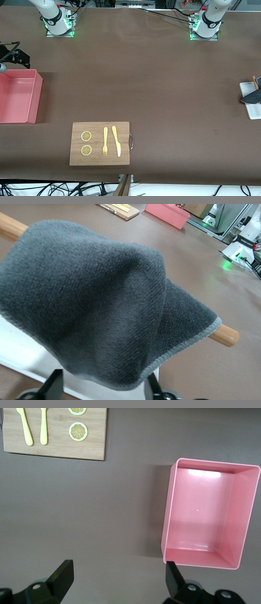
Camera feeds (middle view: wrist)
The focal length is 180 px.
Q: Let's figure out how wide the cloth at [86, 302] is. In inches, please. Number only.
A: 5.0
